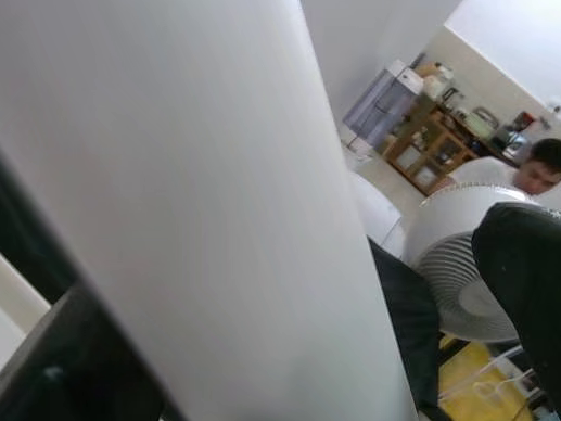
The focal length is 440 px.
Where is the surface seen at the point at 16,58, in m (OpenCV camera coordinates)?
(-0.030, -0.018, 0.052)

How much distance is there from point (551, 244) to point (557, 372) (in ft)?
0.068

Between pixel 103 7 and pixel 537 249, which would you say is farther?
pixel 537 249

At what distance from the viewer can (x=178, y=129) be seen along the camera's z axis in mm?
56

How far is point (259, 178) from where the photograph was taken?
61mm

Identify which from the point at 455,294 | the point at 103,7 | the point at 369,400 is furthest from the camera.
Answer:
the point at 455,294

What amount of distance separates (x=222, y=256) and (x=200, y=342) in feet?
0.048

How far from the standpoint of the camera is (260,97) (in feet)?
0.193

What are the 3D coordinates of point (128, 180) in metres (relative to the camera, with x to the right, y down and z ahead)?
(-0.019, -0.004, 0.058)

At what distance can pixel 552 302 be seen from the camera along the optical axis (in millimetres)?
68

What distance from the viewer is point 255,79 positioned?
0.058 meters

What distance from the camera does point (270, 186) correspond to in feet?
0.204

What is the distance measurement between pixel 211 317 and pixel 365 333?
0.95 inches

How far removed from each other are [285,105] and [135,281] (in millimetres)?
33

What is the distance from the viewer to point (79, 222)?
0.062m

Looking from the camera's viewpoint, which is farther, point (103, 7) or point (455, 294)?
point (455, 294)

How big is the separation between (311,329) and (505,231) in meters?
0.047

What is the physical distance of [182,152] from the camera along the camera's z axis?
0.187ft

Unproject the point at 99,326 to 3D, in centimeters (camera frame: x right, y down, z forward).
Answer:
(-2.7, 1.7, 6.8)

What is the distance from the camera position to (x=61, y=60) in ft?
0.171

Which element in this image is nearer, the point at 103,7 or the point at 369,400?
the point at 103,7

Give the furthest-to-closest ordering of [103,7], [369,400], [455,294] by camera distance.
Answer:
[455,294] > [369,400] > [103,7]
